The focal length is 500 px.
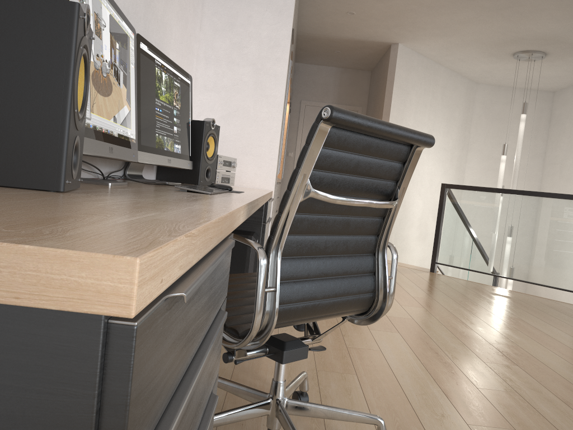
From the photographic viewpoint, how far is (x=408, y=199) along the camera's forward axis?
22.3ft

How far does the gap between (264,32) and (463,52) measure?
3.95m

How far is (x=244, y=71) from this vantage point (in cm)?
329

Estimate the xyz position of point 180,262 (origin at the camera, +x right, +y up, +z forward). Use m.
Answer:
(-0.10, -0.05, 0.47)

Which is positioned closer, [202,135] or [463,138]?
[202,135]

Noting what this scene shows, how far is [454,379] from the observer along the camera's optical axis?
7.50 ft

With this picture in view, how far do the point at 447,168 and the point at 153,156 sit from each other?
6.27 metres

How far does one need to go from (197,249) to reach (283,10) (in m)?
3.04

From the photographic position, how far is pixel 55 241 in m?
0.36

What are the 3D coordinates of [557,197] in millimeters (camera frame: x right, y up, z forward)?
(2555, 161, 4686)

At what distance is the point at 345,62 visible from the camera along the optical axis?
7423 millimetres

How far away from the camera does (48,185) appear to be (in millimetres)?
860

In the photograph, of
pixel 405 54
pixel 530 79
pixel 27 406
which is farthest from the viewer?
pixel 530 79

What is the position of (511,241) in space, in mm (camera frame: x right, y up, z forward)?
(2264, -267, 4988)

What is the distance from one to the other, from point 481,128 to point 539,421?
261 inches

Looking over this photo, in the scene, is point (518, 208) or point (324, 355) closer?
point (324, 355)

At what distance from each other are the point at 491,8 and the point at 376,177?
14.0ft

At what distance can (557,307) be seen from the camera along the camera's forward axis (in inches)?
170

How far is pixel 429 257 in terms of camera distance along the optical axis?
7.42 meters

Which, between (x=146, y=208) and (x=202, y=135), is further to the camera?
(x=202, y=135)

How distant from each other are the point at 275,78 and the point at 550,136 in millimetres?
6152

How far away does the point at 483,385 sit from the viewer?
7.38ft

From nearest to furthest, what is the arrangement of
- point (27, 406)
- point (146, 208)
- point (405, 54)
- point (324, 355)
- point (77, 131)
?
1. point (27, 406)
2. point (146, 208)
3. point (77, 131)
4. point (324, 355)
5. point (405, 54)
